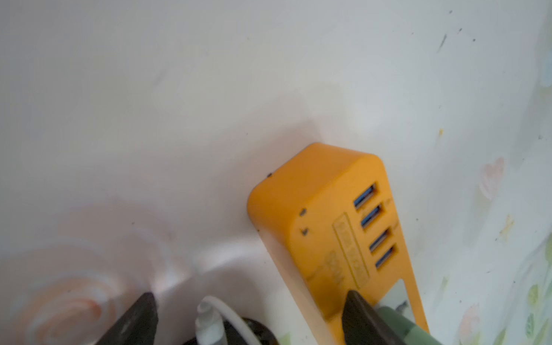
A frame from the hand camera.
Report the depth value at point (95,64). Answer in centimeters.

Looks like 7.2 cm.

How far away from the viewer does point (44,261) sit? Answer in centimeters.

About 7.5 cm.

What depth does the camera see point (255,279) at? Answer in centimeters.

Somewhere near 11.8 cm.

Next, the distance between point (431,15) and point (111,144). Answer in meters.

Best guess: 0.173 m.

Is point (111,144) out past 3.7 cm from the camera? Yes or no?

yes

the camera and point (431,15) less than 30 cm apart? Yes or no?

yes

